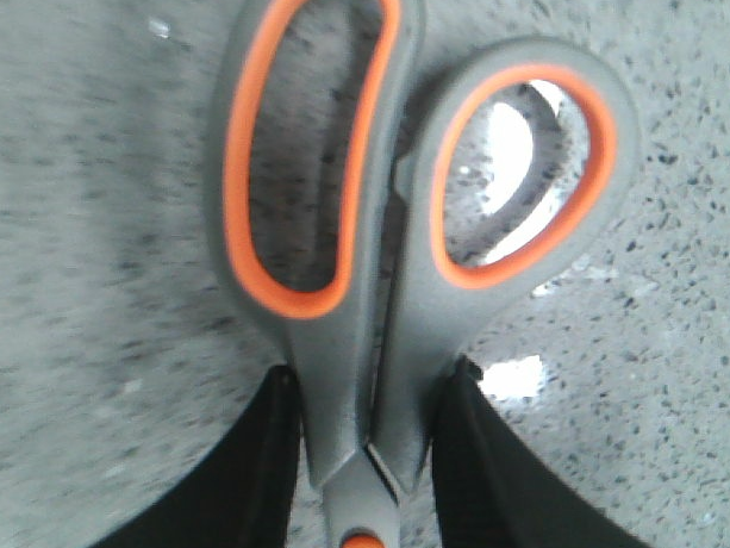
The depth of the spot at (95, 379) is 0.147 m.
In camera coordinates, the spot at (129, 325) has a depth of 0.144 m.
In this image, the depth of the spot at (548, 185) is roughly 0.133 m.
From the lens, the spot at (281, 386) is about 0.104 m away.
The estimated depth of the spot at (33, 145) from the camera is 0.135 m.
